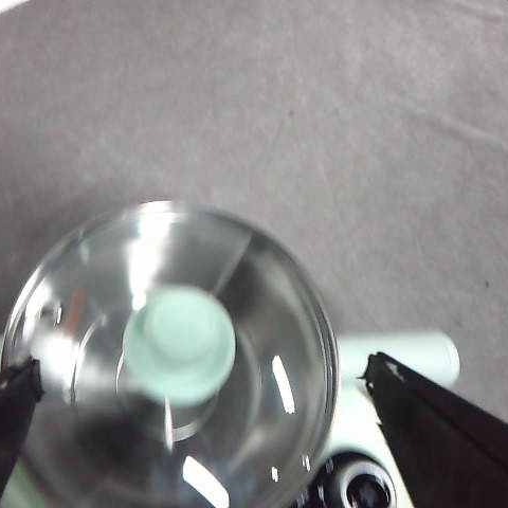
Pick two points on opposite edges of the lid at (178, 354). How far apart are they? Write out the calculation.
Actual size ≈ 15.6 cm
Opposite edges: (3, 353), (334, 356)
Apparent size = sqrt((334 - 3)^2 + (356 - 353)^2) = 331 px
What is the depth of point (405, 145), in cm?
49.4
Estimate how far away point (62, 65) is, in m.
0.487
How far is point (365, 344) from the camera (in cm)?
26.9
